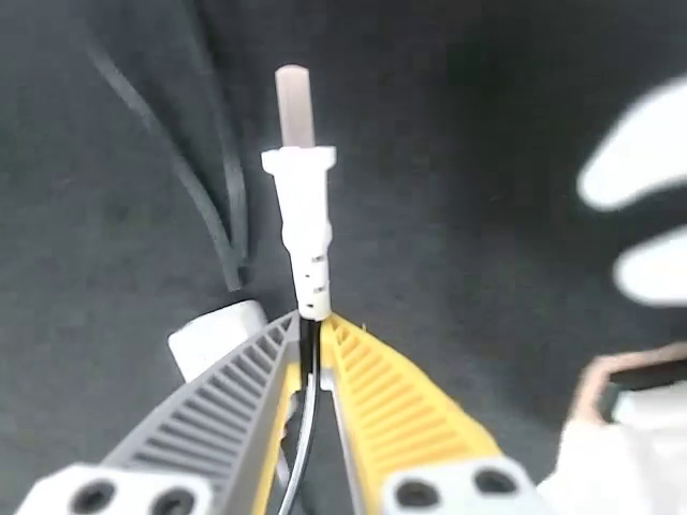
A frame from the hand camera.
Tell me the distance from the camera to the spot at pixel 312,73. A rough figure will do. 175 mm.
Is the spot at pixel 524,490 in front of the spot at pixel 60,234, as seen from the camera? Yep.
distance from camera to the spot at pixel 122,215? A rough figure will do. 216 mm.
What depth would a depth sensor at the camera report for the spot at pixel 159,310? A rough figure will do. 221 mm.
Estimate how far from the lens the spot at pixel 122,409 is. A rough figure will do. 243 mm.
